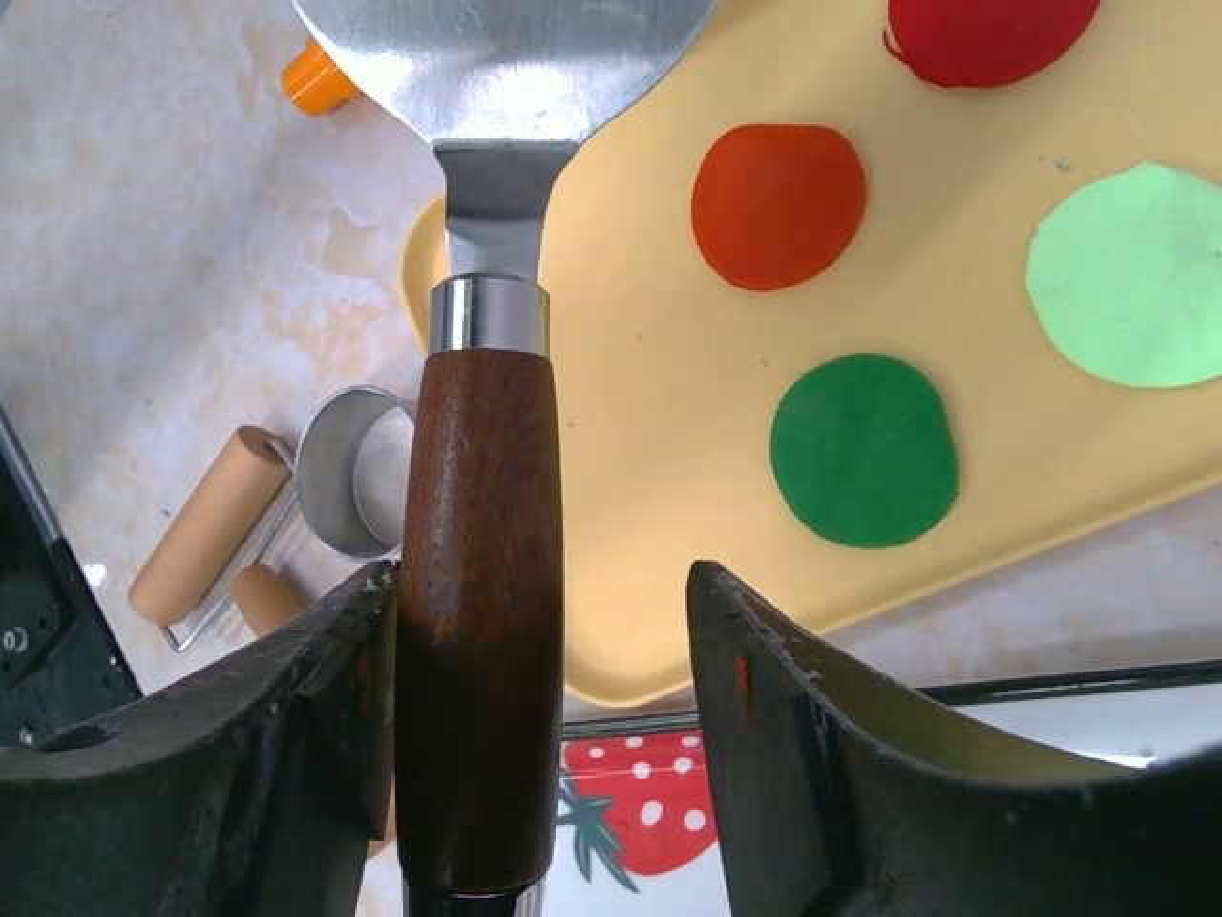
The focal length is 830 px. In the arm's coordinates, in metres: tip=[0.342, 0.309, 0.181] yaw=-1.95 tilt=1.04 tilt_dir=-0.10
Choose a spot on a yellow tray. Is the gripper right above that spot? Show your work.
Yellow tray: at (1215, 86)
Going straight down, the gripper lands at: (544, 578)
Gap right in the picture ≈ 0.145 m
Gap up in the picture ≈ 0.141 m
Picture right, in the arm's axes = (cos(yaw), sin(yaw)) = (cos(-1.95), sin(-1.95)) = (-0.370, -0.929)
Picture up, in the arm's axes = (-sin(yaw), cos(yaw)) = (0.929, -0.370)
Move = gap right · picture right + gap up · picture up = 0.145 · (-0.370, -0.929) + 0.141 · (0.929, -0.370) = (0.077, -0.187) m
Target = tip + move = (0.342, 0.309) + (0.077, -0.187) = (0.419, 0.122) m
Distance to move = √(0.077² + (-0.187)²) = 0.202 m
Lined up (within 0.02 m)? 0.202 ≥ 0.02, so no
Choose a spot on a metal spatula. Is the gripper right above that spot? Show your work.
Metal spatula: at (506, 75)
Going straight down, the gripper lands at: (544, 578)
Gap right in the picture ≈ 0.009 m (measured in the arm's xy plane; from this camera angle, the point appears left of the landing spot)
Gap up in the picture ≈ 0.074 m
Picture right, in the arm's axes = (cos(yaw), sin(yaw)) = (cos(-1.95), sin(-1.95)) = (-0.370, -0.929)
Picture up, in the arm's axes = (-sin(yaw), cos(yaw)) = (0.929, -0.370)
Move = gap right · picture right + gap up · picture up = 0.009 · (-0.370, -0.929) + 0.074 · (0.929, -0.370) = (0.065, -0.036) m
Target = tip + move = (0.342, 0.309) + (0.065, -0.036) = (0.407, 0.273) m
Distance to move = √(0.065² + (-0.036)²) = 0.074 m
Lined up (within 0.02 m)? 0.074 ≥ 0.02, so no
